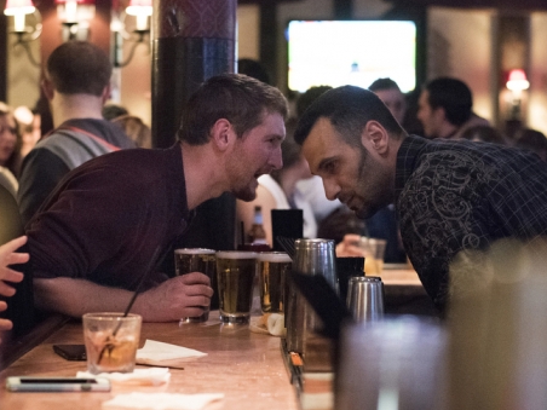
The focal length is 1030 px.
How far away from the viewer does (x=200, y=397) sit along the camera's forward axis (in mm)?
1443

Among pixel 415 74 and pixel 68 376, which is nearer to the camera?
pixel 68 376

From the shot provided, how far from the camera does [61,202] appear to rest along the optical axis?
8.44 ft

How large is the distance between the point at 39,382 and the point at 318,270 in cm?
66

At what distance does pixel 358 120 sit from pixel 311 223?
178 cm

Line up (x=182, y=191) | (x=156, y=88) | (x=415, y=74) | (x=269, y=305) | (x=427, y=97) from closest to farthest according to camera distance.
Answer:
(x=269, y=305), (x=182, y=191), (x=156, y=88), (x=427, y=97), (x=415, y=74)

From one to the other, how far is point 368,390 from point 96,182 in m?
1.81

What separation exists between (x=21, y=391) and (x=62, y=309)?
0.94 metres

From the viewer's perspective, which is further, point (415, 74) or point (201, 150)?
point (415, 74)

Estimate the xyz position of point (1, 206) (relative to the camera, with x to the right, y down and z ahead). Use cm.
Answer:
(-61, 0, 227)

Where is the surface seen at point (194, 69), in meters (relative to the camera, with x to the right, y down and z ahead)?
(-0.26, -0.44, 3.36)

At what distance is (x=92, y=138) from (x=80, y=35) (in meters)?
4.03

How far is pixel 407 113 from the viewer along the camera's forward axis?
668cm

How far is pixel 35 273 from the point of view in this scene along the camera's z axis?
2445 mm

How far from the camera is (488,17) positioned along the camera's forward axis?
9.67 metres

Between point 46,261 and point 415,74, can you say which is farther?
point 415,74

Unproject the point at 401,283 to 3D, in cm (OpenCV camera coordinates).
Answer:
(47, 29, 384)

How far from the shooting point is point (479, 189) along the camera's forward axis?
93.2 inches

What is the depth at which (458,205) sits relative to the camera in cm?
234

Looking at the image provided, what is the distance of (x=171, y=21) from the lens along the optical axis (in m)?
3.36

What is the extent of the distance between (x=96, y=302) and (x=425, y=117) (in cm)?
347

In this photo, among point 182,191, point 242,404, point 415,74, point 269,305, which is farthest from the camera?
point 415,74

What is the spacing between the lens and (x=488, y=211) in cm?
239
